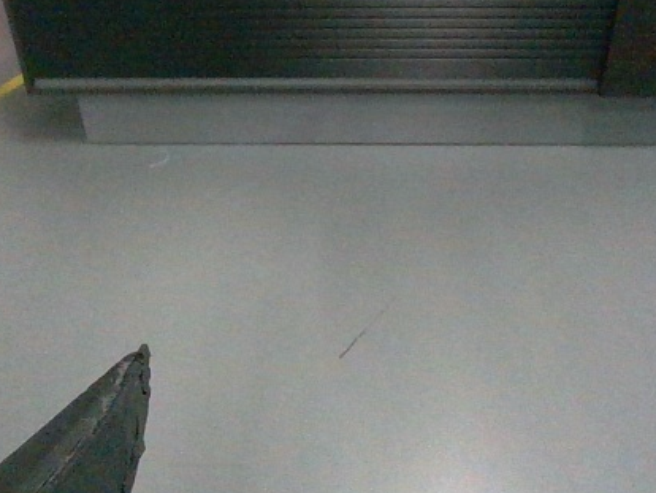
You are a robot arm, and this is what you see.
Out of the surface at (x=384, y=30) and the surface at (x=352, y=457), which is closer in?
Closer: the surface at (x=352, y=457)
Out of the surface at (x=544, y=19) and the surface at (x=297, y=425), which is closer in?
Closer: the surface at (x=297, y=425)
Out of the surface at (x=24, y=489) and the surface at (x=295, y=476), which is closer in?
Closer: the surface at (x=24, y=489)
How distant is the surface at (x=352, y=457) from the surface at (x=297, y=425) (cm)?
approx 8.9 cm
